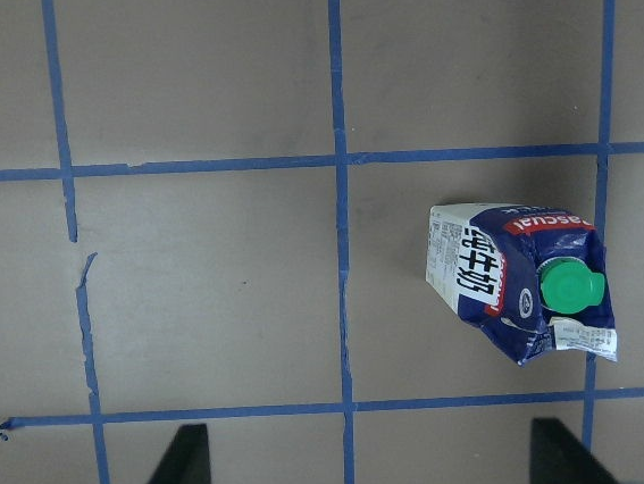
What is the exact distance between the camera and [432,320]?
503 millimetres

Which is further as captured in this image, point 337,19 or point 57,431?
point 57,431

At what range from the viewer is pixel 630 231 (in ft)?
1.604

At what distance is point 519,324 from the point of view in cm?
31.3

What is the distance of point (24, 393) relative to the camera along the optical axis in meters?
0.512

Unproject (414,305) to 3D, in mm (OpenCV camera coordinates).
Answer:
(87, 60, 500)

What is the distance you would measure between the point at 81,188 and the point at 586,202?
460 millimetres

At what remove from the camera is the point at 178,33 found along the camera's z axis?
1.488 ft

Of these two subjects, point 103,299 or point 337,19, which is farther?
point 103,299

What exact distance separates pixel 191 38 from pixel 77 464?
0.423 meters

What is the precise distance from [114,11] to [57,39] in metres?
0.055

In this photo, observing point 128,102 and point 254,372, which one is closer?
point 128,102

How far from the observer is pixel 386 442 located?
52.6cm

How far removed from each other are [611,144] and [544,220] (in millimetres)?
215

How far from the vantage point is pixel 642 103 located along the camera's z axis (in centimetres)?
46.8

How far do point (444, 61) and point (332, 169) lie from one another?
0.135 metres

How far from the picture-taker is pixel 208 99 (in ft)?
1.522

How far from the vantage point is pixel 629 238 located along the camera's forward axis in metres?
0.490

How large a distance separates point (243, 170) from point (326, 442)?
27.8cm

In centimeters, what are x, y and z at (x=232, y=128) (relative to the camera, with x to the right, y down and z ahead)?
(-7.9, -10.0, 46.8)

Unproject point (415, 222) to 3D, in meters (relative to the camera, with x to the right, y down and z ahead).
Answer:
(0.086, -0.018, 0.485)
